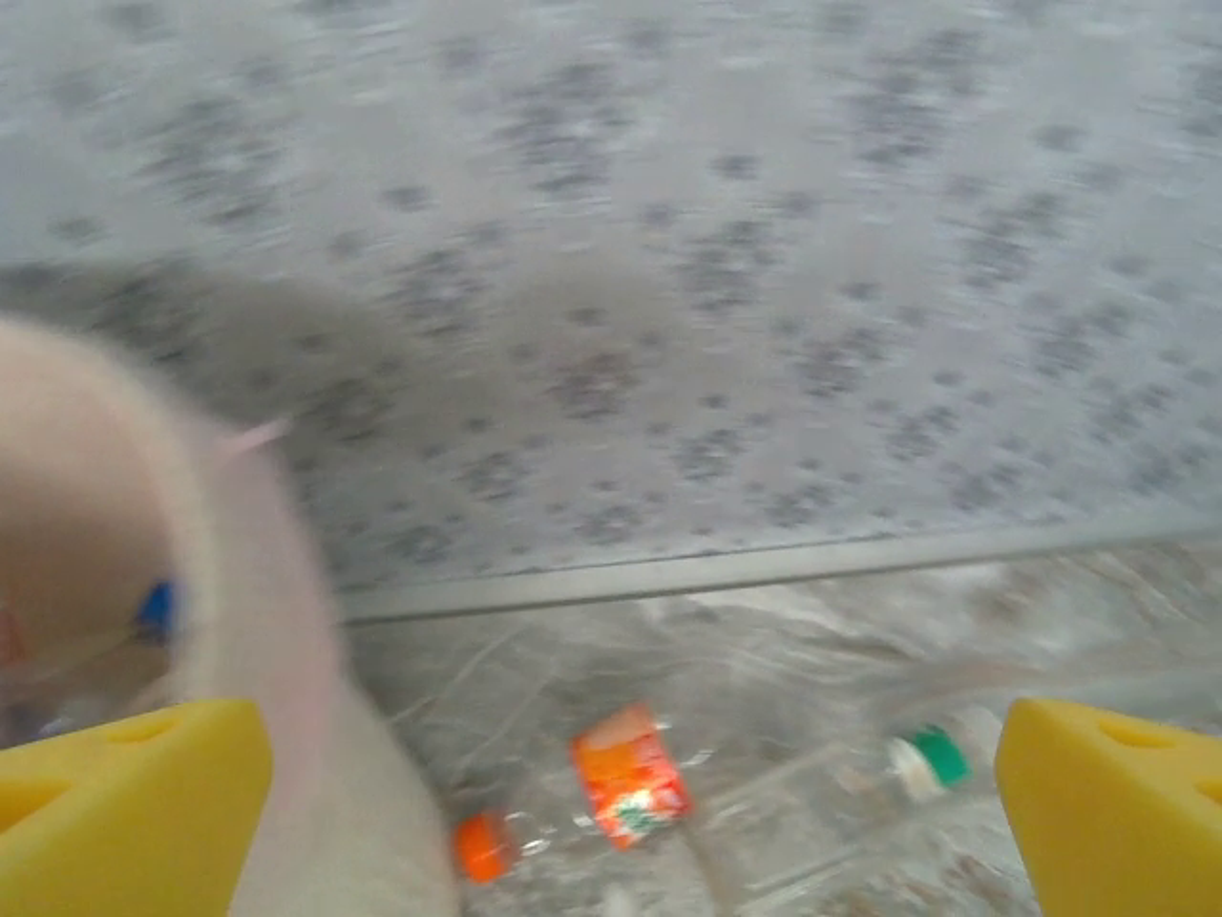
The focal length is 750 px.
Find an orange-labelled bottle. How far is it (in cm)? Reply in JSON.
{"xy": [627, 774], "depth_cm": 35.5}
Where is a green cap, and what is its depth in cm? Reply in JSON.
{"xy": [932, 759], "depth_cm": 35.9}
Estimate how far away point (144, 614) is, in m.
0.300
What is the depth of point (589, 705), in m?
0.429
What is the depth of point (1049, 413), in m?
0.400
